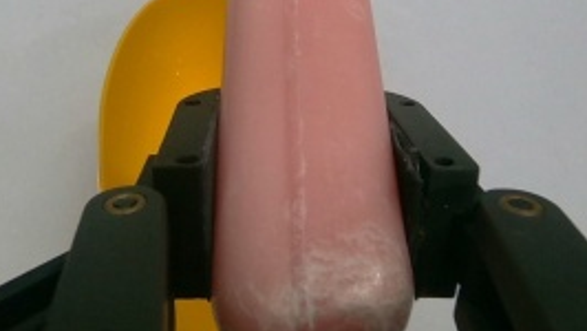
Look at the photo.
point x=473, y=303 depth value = 3.1 inches
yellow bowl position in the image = x=153, y=98
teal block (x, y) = not in the image
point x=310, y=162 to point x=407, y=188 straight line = 0.7 inches
